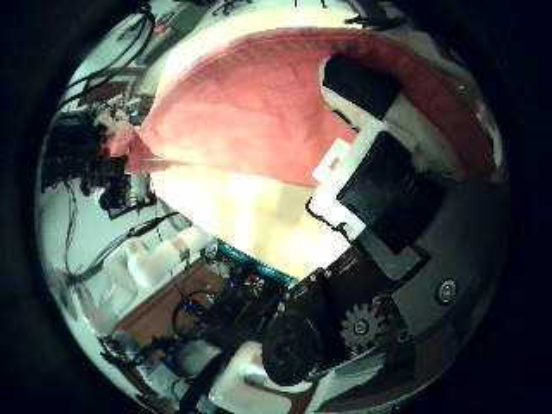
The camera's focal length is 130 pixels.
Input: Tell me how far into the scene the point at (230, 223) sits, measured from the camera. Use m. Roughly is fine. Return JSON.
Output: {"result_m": 0.36}
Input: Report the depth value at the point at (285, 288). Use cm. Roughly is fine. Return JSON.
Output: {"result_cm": 42}
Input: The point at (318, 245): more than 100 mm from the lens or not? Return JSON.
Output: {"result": true}
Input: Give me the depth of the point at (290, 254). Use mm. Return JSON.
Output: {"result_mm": 310}
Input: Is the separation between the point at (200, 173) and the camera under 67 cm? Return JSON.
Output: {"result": true}
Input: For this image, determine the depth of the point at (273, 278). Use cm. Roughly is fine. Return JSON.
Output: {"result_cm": 43}
